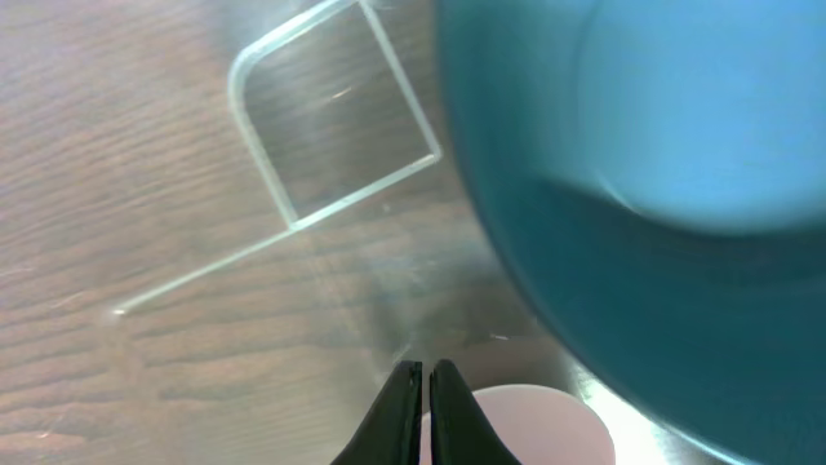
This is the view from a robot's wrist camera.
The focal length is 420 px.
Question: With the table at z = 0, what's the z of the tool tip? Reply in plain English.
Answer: The drop is 8.2 centimetres.

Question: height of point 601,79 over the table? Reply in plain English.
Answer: It's 1.7 centimetres up.

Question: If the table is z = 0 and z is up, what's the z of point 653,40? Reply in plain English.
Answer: Its height is 1.9 centimetres.

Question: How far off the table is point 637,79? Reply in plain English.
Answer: Its height is 1.7 centimetres.

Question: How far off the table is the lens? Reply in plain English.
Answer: The camera is at 17.2 centimetres.

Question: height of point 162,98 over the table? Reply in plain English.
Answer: Its height is 0.0 centimetres.

